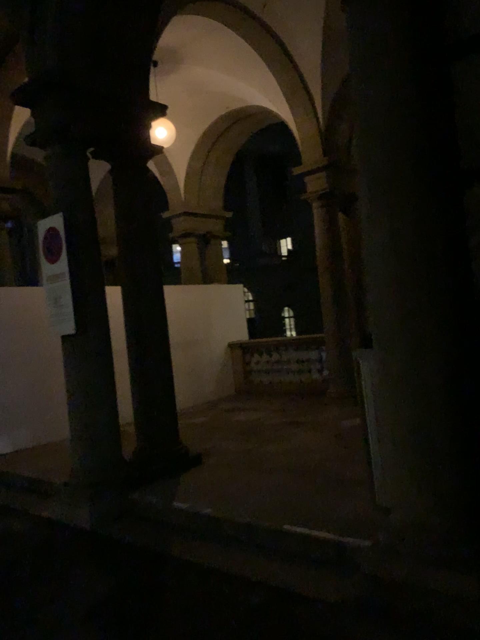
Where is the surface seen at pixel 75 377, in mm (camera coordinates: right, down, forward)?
(-1383, 544, 4512)

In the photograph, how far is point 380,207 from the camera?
8.52 ft

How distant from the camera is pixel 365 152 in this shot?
8.78 feet

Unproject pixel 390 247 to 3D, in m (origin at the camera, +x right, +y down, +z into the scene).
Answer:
(0.73, -0.32, 2.57)

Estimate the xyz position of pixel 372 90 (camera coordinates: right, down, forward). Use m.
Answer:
(0.65, -1.09, 2.61)

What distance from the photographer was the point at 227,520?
374 cm

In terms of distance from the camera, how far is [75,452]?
14.7 ft

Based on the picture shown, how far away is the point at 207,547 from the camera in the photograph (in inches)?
140

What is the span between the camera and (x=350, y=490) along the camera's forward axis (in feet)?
12.7

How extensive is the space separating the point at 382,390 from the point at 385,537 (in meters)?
0.72

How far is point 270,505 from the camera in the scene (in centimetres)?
377

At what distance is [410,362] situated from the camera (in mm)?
2557

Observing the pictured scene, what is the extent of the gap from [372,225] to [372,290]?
0.32 meters

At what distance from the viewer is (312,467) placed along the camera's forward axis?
14.7ft
